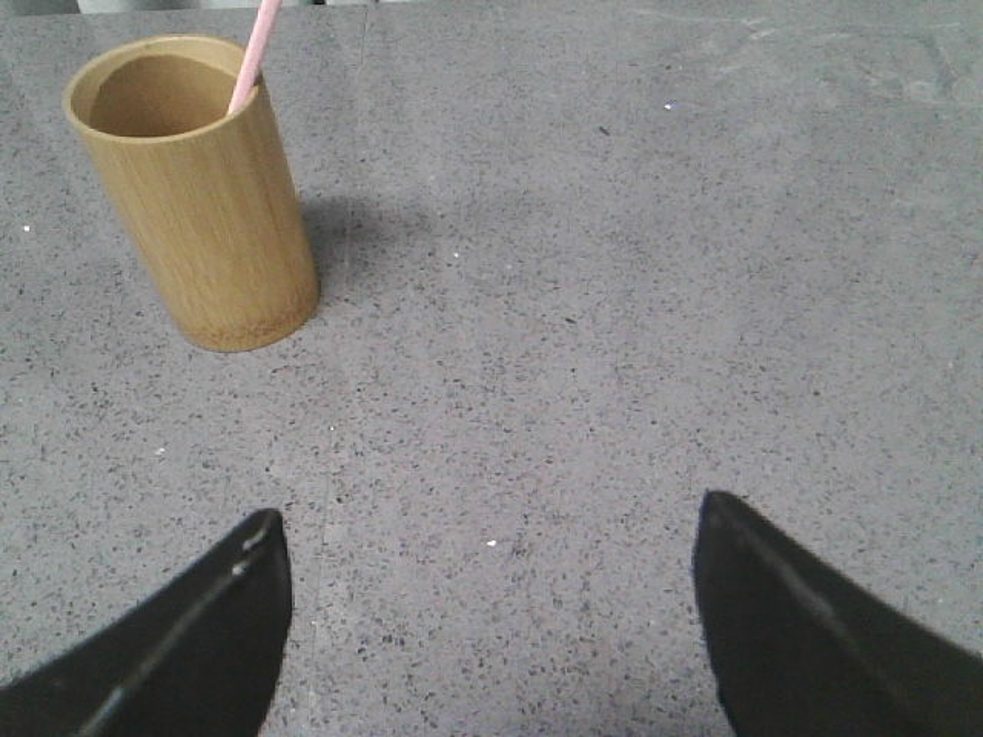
<question>Is the bamboo holder's width bigger than 3.8 centimetres?</question>
<answer>Yes</answer>
<question>distance from camera to the chopstick? No need to be exact. Write numbers in words.</question>
<answer>Thirty centimetres</answer>
